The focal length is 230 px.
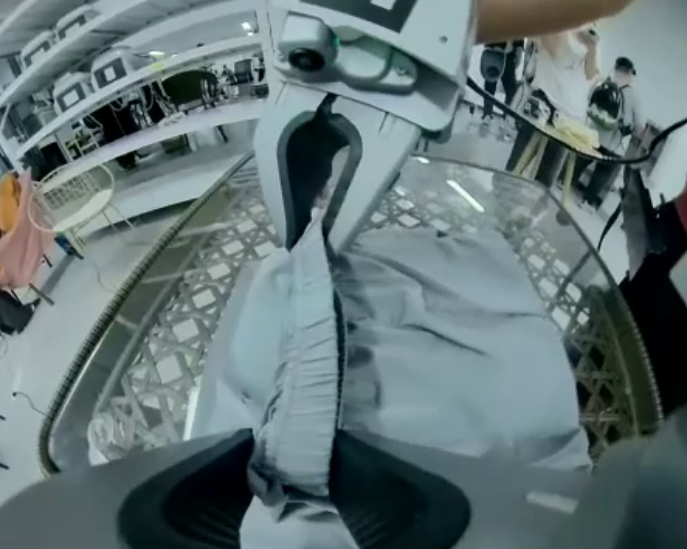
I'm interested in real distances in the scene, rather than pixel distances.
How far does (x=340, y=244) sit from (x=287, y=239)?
0.117 ft

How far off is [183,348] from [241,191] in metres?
0.271

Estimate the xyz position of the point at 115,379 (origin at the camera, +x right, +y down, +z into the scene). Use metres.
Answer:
(-0.195, 0.086, 0.127)

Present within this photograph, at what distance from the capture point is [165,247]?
0.780 feet

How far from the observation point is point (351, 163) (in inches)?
5.12

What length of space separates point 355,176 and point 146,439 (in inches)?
8.99

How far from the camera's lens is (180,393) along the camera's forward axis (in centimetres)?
13.3

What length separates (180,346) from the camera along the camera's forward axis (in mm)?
159

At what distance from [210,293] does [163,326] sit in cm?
5.5

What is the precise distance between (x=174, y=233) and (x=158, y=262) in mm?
53

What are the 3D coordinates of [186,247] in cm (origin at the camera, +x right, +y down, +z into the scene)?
(-18.6, -4.0, 24.4)

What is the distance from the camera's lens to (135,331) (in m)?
0.161

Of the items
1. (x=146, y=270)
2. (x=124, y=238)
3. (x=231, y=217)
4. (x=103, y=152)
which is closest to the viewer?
(x=146, y=270)

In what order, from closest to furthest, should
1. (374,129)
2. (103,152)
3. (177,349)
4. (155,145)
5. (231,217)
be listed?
(374,129) < (177,349) < (231,217) < (103,152) < (155,145)

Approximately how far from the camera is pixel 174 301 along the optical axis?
0.190 metres

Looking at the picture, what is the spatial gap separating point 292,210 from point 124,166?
9.820ft

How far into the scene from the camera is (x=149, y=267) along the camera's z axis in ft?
0.700

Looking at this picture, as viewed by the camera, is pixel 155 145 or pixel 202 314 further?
pixel 155 145

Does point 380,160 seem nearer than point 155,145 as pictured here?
Yes

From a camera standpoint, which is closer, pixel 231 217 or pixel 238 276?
pixel 238 276

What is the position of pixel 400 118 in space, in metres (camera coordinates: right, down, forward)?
(0.033, -0.083, 0.119)

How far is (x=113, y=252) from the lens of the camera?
130.4 centimetres

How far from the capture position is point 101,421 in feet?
0.323
